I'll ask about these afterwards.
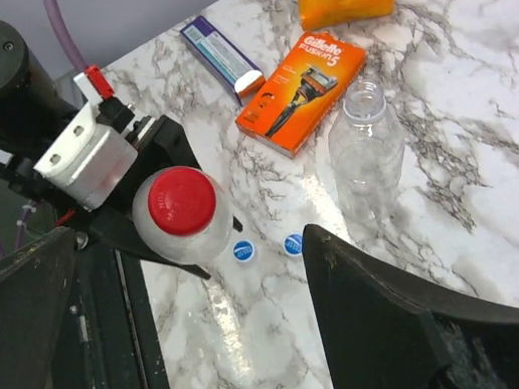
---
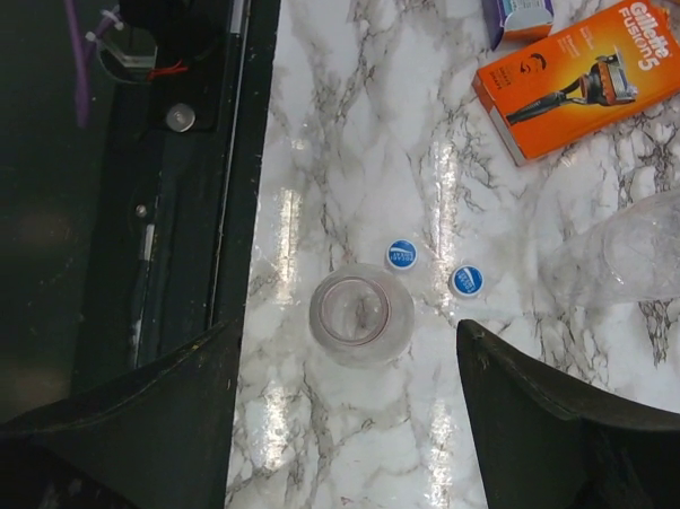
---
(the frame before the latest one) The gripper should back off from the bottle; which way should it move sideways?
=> left
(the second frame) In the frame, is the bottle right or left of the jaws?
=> right
